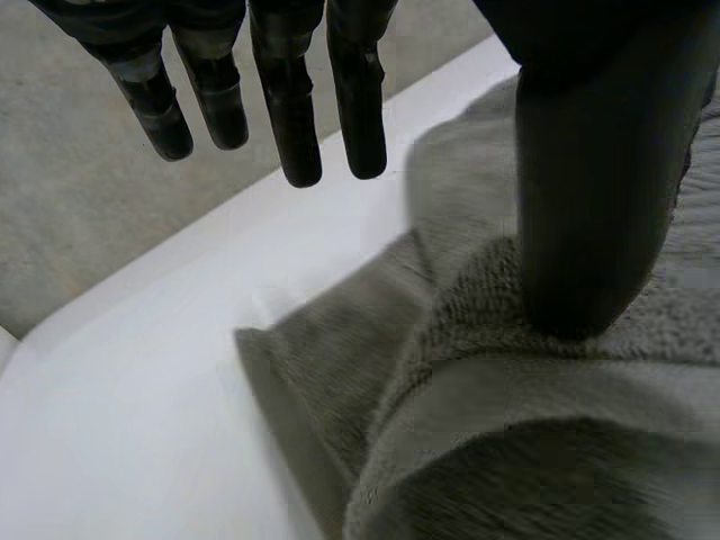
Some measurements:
Which has more distance from the camera: point 100,131 or point 98,350? point 100,131
More than 40 inches between the camera and point 316,108? No.
Measure how far point 110,115 and point 98,350 are from each other. Measure in inches. Leave out the unit. 11.0
I need to know: is point 56,167 over 8 inches from the camera? Yes.
What's the z-distance of point 110,115 from the camera? Measure in inches. Leave out the unit. 19.9
Point 60,377 from point 100,131, distance? Measure in inches. Leave out the unit. 11.2
